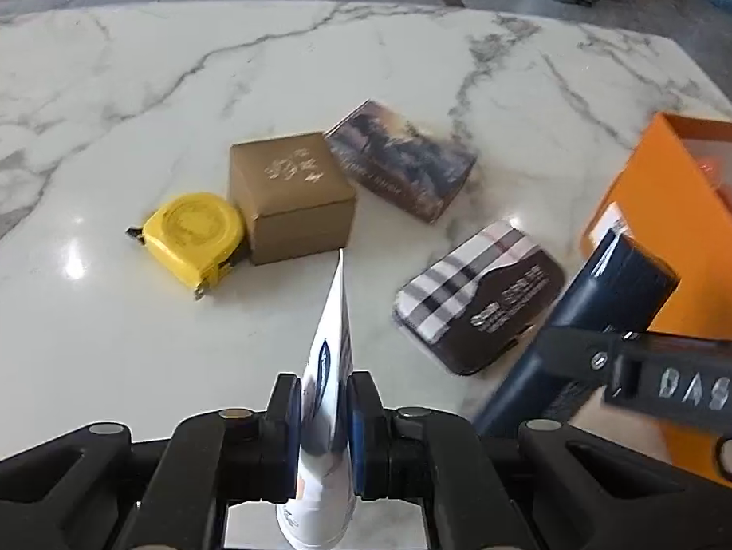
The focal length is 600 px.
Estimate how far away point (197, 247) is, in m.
0.31
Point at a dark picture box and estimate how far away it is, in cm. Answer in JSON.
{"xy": [400, 156], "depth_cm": 37.8}
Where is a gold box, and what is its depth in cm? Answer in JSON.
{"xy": [293, 196], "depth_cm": 31.4}
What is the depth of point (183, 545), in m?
0.06
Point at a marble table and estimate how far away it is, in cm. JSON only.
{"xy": [9, 160], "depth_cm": 36.4}
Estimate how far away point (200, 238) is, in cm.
31.9
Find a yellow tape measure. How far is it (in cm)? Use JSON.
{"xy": [193, 236], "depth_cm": 31.8}
